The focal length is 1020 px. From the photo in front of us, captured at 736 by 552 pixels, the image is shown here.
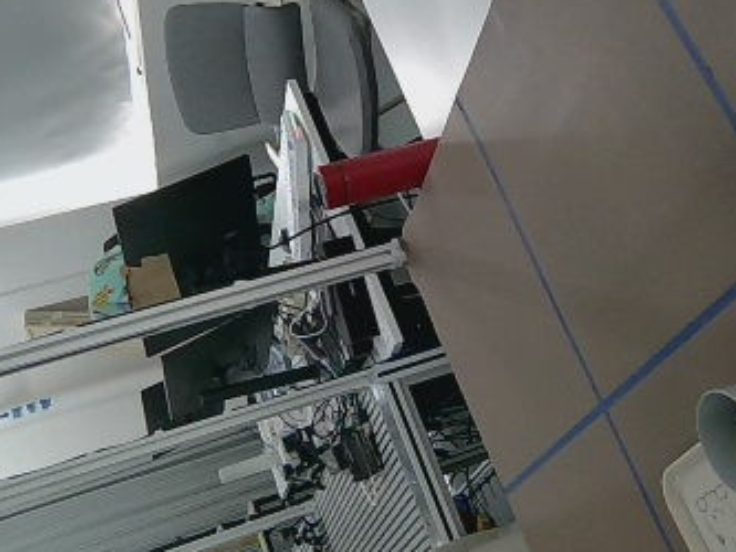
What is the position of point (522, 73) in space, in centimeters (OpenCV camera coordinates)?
(15.7, -20.5, 102.8)

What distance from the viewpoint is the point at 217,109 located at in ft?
10.891

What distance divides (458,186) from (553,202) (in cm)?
25.1

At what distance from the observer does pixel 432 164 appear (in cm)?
134.1

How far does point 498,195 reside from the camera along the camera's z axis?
3.839 ft

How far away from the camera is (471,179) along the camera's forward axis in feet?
4.028

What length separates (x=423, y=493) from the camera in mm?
2033

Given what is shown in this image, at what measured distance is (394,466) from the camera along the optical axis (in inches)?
86.03

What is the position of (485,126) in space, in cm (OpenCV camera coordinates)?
(13.3, -16.9, 115.1)

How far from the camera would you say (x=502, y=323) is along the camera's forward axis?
1.260m

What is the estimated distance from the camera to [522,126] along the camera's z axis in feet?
3.480

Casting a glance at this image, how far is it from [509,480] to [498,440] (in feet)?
0.185

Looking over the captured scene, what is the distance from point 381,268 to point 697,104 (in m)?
0.792

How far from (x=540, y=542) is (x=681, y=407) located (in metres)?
0.489

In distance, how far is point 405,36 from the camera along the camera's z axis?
1586mm

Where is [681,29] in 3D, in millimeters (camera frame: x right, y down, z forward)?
(238, -187, 765)
